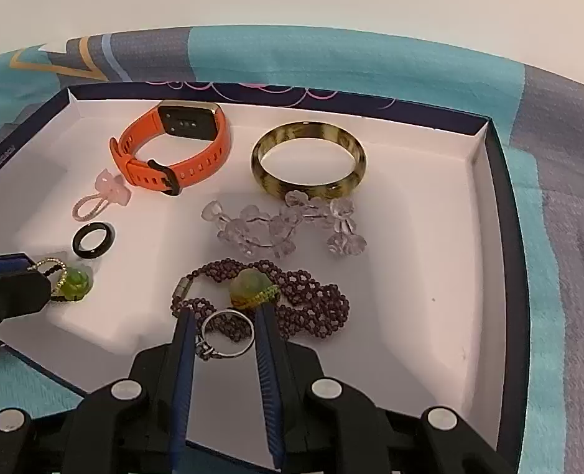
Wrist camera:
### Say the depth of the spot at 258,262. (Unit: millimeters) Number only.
162

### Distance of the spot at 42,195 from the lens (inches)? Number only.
7.9

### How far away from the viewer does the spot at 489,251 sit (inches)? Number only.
6.2

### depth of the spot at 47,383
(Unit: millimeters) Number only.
128

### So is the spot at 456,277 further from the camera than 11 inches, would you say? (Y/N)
N

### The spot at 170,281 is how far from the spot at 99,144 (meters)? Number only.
0.133

